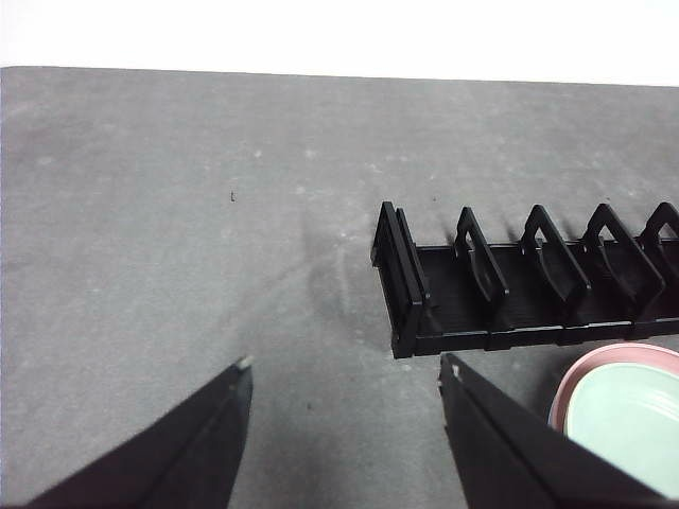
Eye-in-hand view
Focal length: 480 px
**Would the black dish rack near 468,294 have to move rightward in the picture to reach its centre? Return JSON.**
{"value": "no"}

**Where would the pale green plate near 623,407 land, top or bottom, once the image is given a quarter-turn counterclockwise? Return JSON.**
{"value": "top"}

